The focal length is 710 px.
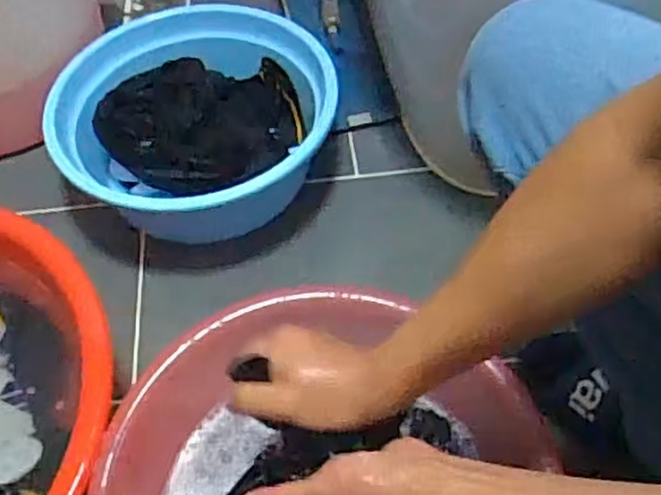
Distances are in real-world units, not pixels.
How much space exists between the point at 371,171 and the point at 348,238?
0.137 meters

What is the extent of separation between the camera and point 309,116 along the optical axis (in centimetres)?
102.0

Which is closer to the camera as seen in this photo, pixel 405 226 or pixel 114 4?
pixel 405 226

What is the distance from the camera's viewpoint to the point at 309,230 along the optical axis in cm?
96.5

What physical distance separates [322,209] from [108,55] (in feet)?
1.258

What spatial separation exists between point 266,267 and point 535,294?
0.544 m

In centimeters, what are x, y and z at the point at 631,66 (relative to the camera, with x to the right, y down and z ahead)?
(22.1, -13.3, 53.0)

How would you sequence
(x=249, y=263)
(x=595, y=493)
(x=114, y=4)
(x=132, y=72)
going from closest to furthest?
(x=595, y=493), (x=249, y=263), (x=132, y=72), (x=114, y=4)

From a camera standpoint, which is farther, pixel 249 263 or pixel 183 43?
pixel 183 43

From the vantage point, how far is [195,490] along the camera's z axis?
2.250 feet

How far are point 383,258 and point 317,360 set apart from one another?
46.5cm

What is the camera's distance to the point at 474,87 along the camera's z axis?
0.542 m

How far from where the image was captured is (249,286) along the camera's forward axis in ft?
3.055

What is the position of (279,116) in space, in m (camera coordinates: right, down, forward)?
(-0.073, -0.187, 1.010)

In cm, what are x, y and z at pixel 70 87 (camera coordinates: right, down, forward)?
(-36.3, -22.4, 98.0)

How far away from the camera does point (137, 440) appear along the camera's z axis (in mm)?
735

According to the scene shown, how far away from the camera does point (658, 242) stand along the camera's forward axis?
0.403 meters

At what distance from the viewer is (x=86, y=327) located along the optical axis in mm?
695

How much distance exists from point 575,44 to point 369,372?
0.963 ft

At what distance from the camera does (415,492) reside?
17.70 inches

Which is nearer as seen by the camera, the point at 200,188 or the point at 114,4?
the point at 200,188

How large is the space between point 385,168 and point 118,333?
17.70 inches

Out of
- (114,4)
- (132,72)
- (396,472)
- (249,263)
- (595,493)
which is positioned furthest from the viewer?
(114,4)
